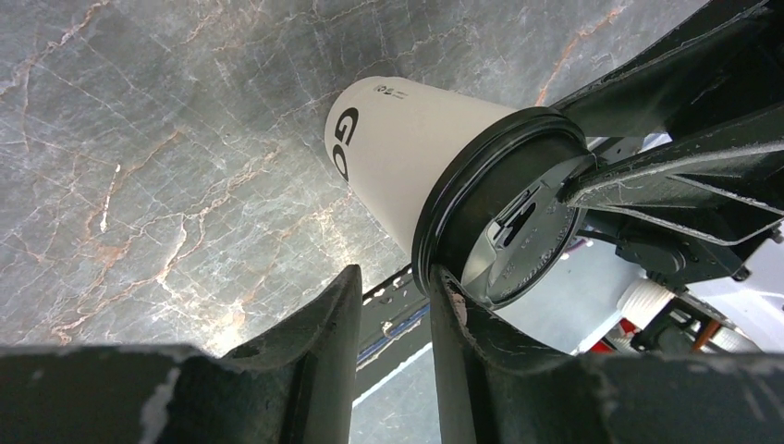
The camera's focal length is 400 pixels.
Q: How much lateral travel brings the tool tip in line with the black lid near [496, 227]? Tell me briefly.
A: About 3.4 centimeters to the right.
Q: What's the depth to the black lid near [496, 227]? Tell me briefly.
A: Around 13.1 centimeters.
